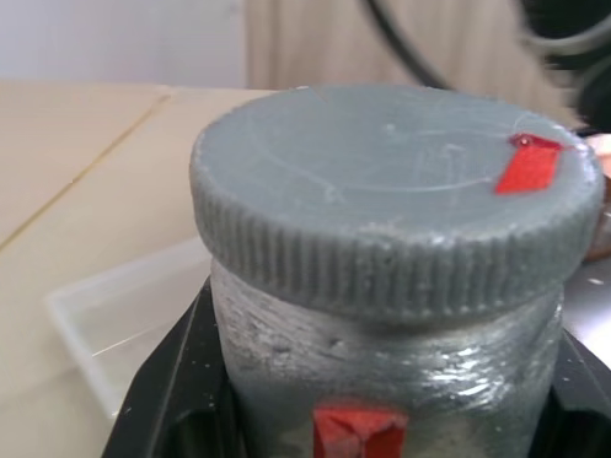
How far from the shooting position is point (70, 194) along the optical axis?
0.41 meters

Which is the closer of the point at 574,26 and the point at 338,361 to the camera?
the point at 338,361

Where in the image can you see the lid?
(396,219)

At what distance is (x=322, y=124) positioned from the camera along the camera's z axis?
0.212ft

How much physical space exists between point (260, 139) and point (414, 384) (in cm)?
3.5

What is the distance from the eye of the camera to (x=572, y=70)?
10.21 inches

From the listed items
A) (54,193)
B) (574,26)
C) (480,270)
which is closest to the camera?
(480,270)

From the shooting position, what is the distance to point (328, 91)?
0.240 feet

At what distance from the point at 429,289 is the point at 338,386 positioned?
1.5cm

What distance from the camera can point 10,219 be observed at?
1.225 feet

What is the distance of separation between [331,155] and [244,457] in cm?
4.4

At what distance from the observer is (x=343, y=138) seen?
6.2cm

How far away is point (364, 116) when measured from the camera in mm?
66

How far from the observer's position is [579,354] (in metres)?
0.07

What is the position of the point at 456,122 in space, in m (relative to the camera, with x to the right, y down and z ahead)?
(0.020, -0.014, 0.065)

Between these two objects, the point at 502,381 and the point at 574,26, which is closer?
the point at 502,381

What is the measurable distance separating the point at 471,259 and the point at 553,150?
0.071 ft

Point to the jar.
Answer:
(406, 378)

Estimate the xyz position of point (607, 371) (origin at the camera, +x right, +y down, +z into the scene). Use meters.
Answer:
(0.041, 0.020, 0.065)
